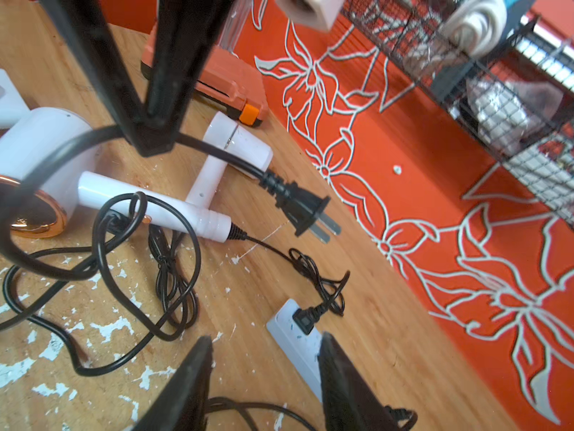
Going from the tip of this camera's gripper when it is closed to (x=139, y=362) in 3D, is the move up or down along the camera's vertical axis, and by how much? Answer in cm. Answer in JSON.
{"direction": "down", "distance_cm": 7.8}

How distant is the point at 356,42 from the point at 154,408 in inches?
26.78

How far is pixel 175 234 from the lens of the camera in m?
0.290

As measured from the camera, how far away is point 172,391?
0.215 ft

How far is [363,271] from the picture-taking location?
50.1 centimetres

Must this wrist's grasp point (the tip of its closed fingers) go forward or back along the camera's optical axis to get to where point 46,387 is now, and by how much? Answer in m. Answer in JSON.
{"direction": "forward", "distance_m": 0.077}

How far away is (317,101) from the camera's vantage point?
64.9cm

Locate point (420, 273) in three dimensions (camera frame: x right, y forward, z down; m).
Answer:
(0.313, 0.606, 0.126)

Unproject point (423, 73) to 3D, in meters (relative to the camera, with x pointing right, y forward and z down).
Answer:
(0.215, 0.401, -0.212)

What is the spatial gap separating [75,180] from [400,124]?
0.593 metres

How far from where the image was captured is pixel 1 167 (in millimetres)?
176

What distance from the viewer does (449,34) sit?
341mm

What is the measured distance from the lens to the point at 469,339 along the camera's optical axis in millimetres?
582

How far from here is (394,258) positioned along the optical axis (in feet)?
2.038

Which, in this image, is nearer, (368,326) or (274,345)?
(274,345)

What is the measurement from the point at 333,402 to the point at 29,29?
60.9cm

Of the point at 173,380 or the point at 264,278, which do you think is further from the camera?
the point at 264,278

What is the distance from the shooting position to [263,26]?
67.9 centimetres

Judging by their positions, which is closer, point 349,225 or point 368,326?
point 368,326

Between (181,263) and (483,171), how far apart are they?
57.0 centimetres

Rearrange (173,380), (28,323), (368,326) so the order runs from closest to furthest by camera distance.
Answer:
(173,380)
(28,323)
(368,326)

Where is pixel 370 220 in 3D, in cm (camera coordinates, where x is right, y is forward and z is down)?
(21.0, 64.3, 1.1)

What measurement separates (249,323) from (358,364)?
18.0 centimetres

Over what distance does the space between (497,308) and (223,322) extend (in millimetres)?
574

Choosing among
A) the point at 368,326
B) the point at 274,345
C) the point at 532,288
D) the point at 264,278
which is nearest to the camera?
the point at 274,345

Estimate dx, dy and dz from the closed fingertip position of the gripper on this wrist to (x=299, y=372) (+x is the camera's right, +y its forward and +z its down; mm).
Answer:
(22, 207, 130)

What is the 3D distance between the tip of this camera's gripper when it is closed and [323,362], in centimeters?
2.2
